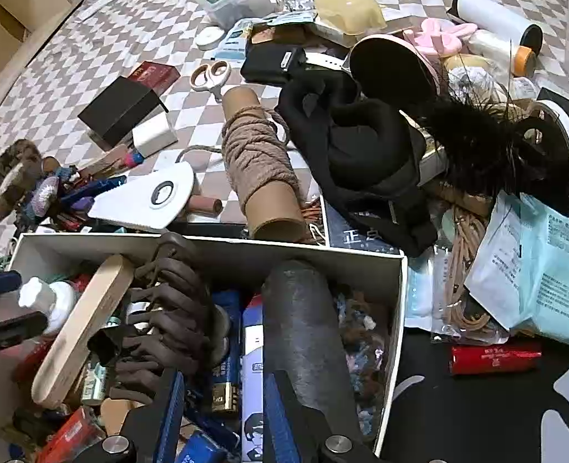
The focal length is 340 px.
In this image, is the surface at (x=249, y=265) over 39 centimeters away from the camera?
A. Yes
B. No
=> B. No
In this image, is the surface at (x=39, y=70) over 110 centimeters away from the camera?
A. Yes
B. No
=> B. No
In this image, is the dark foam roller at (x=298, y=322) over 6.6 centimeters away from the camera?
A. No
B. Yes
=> B. Yes
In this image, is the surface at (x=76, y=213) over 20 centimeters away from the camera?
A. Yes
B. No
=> A. Yes
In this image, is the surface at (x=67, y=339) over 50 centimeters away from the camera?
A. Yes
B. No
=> B. No
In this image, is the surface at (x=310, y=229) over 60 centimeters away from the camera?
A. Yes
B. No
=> B. No
